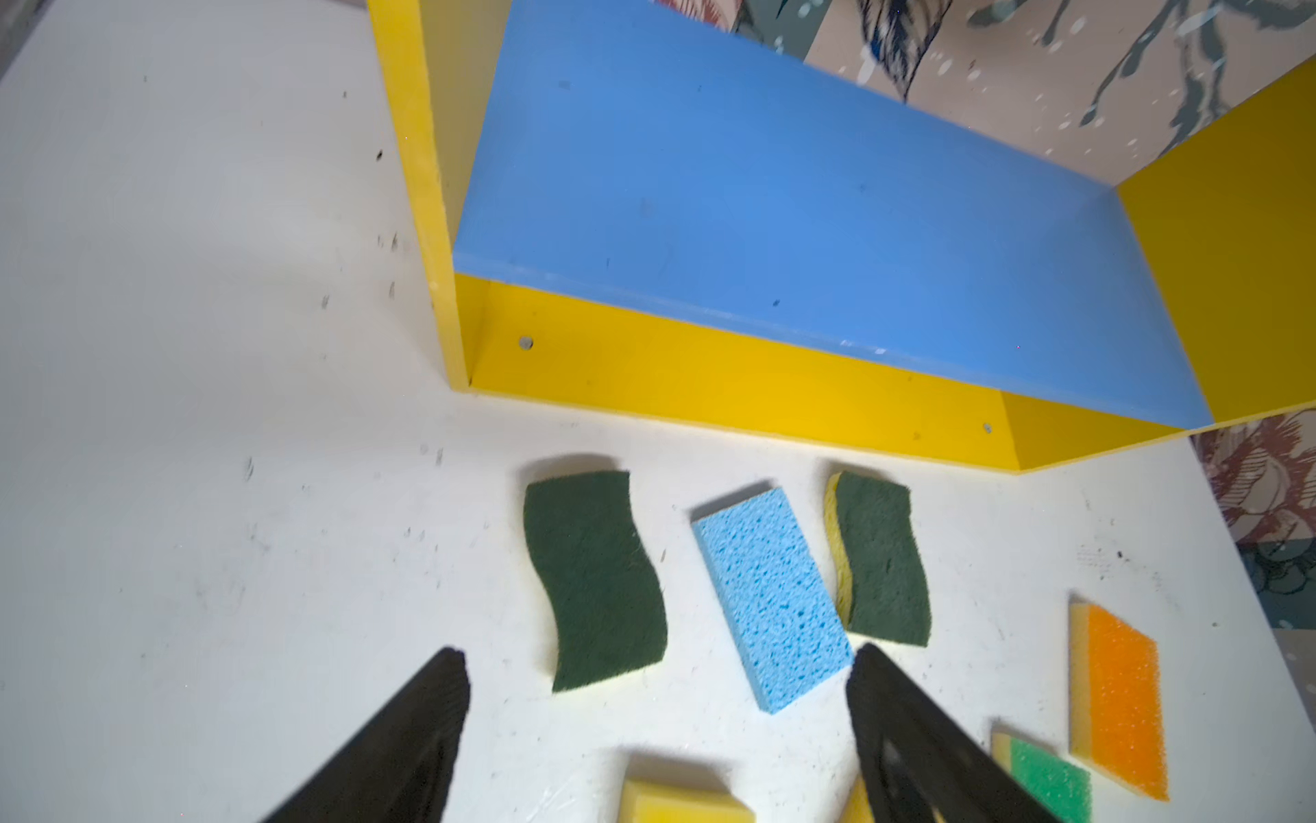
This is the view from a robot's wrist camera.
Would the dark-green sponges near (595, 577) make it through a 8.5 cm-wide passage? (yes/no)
Yes
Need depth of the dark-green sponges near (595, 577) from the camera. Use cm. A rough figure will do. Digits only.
28
